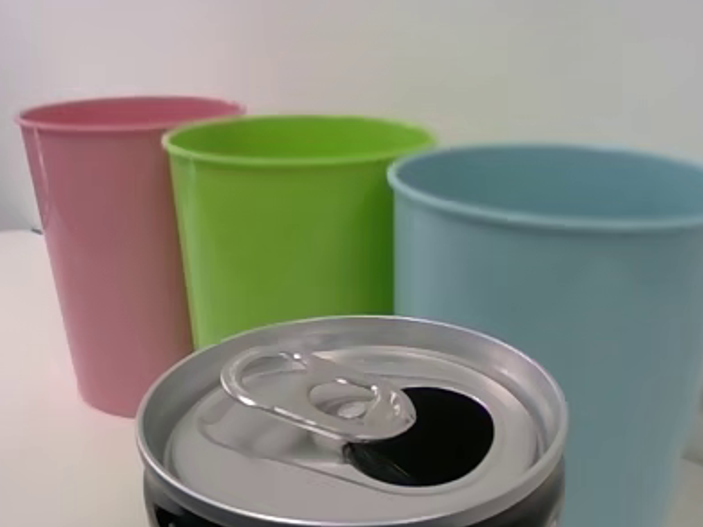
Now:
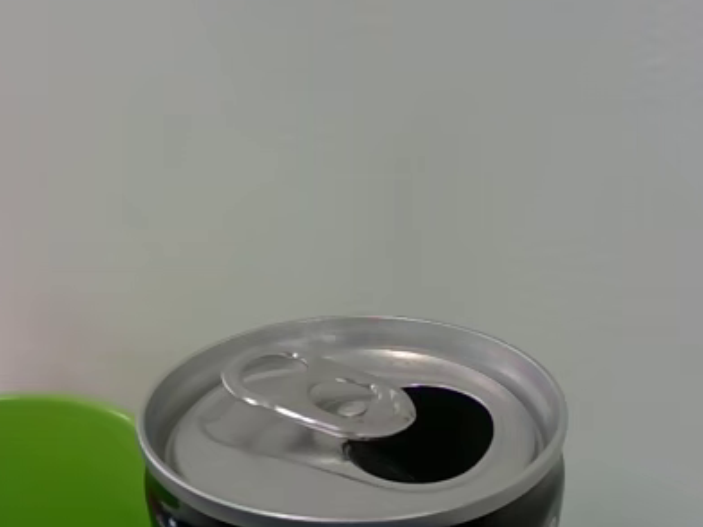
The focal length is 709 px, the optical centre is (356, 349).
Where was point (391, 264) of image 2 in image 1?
[548, 37]
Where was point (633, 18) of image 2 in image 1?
out of view
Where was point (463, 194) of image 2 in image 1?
out of view
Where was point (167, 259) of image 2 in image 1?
[399, 60]
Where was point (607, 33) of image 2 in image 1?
out of view
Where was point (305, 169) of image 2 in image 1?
out of view
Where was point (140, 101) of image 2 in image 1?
out of view
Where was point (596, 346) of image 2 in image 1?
[665, 68]
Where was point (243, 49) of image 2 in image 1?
out of view
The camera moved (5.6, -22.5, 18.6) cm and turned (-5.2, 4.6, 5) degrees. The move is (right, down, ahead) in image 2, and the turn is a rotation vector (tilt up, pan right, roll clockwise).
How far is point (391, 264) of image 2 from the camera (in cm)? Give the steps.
In image 1: (548, 37)
Lens distortion: small
With the camera's turn undone = (548, 37) rotated by (5.2, -4.6, -5) degrees = (464, -51)
Shift in y = -51 - 264 = -315 px
Pixels from centre = -51 - 349 = -400 px
Depth = (focal length × move down - pixels from centre × move ahead) / shift = (709 × (-22.5) - (-400) × 18.6) / (-315) = (-15952.5 - (-7440)) / (-315) = -8512.5 / (-315) = 27.0 cm
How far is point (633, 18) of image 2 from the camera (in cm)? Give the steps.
In image 1: out of view, so can't triangulate
Estimated depth ≈ 19.5 cm
